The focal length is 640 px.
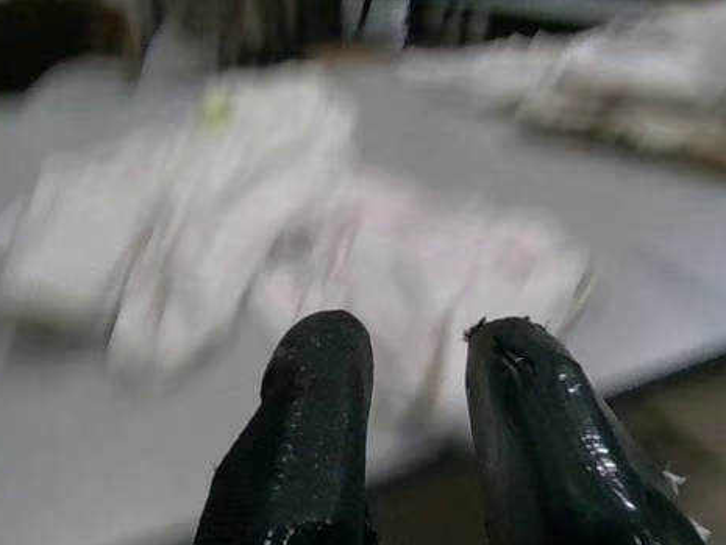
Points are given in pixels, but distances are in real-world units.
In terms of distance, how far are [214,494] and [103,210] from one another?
1.223 ft

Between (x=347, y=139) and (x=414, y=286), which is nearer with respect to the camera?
(x=414, y=286)

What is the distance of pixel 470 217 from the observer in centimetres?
48.9

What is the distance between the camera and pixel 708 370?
13.19 inches

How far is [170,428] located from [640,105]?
0.50 m

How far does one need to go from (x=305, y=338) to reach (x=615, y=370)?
283mm

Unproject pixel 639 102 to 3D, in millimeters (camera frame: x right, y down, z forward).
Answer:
(250, -153, 578)

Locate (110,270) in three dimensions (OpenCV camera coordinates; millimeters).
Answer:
(-141, 0, 355)

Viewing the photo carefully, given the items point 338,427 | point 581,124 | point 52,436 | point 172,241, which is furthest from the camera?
point 581,124

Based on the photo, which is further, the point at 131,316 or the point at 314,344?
the point at 131,316

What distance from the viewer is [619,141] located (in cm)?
60.7

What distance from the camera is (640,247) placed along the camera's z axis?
439 millimetres

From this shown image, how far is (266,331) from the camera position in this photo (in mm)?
349

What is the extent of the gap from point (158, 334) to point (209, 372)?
0.117 ft

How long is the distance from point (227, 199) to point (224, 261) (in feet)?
0.21

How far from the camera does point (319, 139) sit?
66.4 centimetres

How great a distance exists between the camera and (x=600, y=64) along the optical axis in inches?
23.33

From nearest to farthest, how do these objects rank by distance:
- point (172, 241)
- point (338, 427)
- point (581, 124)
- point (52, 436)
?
1. point (338, 427)
2. point (52, 436)
3. point (172, 241)
4. point (581, 124)

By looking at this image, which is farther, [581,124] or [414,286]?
[581,124]

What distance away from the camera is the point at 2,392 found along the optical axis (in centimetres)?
31.5

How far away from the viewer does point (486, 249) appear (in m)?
0.43

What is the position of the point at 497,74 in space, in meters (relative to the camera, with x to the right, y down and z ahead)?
(0.172, -0.252, 0.823)

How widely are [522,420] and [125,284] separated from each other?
0.32 metres
